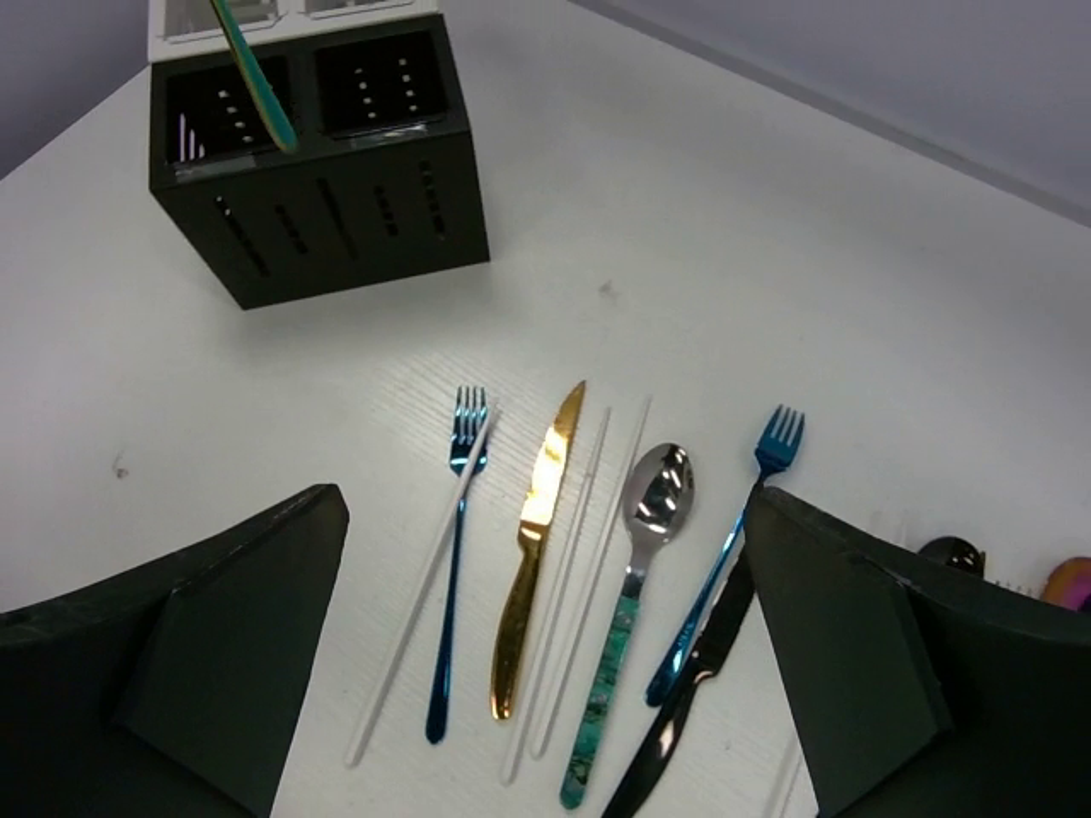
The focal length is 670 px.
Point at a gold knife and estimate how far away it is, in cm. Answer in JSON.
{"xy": [536, 518], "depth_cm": 42.0}
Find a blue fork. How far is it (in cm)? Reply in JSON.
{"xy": [778, 443], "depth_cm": 42.2}
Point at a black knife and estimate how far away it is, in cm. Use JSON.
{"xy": [706, 660], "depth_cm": 38.2}
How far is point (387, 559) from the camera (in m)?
0.41
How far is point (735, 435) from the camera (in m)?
0.44
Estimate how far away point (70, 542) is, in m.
0.42
